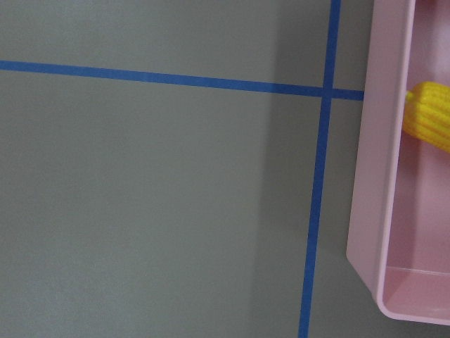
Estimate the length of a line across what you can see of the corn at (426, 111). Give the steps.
True size ≈ 5.3 cm
Opposite edges: (426, 82), (426, 141)
Size in the image = 141 − 82 = 59 px
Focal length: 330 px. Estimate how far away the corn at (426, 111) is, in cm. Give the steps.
Distance = focal length × true size ÷ size in the image = 330 × 5.3 ÷ 59 = 29.6 cm
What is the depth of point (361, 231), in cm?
28.3
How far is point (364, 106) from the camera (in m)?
0.320
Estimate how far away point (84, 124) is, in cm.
34.1
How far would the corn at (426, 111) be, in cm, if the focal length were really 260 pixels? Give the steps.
Distance = focal length × true size ÷ size in the image = 260 × 5.3 ÷ 59 = 23.4 cm
